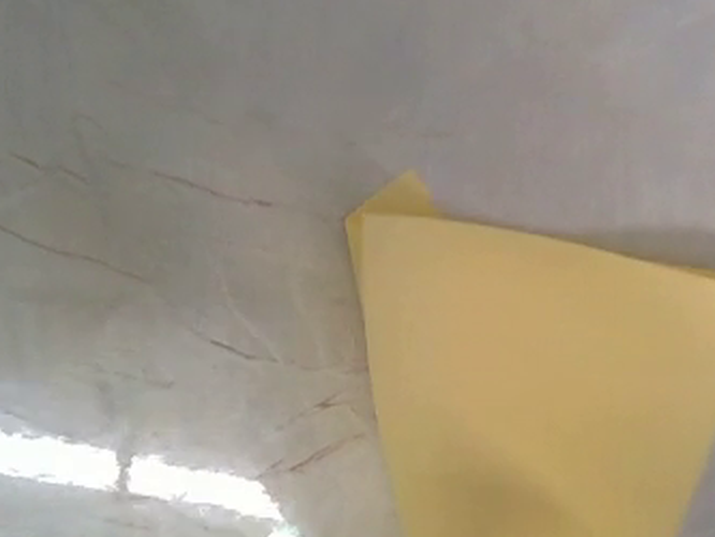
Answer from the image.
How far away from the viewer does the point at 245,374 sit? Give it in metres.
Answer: 0.134 m
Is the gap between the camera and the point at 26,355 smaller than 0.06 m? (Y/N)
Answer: N
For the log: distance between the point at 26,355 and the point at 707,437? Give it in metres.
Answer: 0.131 m
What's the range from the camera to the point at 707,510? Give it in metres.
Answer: 0.178 m
